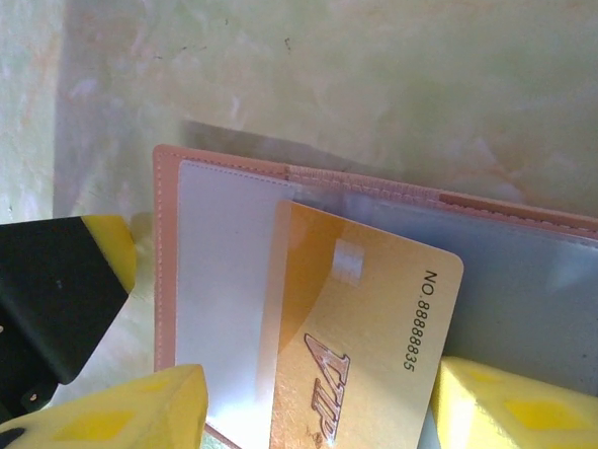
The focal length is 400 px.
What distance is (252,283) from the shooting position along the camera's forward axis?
0.420 feet

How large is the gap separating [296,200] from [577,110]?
2.75 inches

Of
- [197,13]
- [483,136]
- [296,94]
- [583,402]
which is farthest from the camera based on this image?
[197,13]

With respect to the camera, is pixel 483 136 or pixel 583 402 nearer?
pixel 583 402

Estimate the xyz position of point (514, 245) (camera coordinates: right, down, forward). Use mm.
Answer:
(47, 5, 85)

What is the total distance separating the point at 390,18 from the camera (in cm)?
9.6

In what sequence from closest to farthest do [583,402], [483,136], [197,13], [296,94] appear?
1. [583,402]
2. [483,136]
3. [296,94]
4. [197,13]

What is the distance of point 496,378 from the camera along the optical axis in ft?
0.25

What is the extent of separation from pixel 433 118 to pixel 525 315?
5.0 centimetres

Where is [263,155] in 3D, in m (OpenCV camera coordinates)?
(-0.011, -0.022, 0.128)

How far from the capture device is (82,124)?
20.4 cm

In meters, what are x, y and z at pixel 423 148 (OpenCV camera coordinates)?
(0.030, -0.019, 0.095)

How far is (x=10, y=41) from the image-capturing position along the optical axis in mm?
249

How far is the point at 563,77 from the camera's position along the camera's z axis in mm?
76

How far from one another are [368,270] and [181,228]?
3.18 inches

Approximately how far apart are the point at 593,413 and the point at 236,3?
14.0cm

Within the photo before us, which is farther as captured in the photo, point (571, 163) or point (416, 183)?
point (416, 183)

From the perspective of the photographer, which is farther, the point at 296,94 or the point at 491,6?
the point at 296,94

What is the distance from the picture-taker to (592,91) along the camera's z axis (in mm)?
73

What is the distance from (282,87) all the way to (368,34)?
0.03 m

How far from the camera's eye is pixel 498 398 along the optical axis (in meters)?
0.07

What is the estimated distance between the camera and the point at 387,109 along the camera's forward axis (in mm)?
100
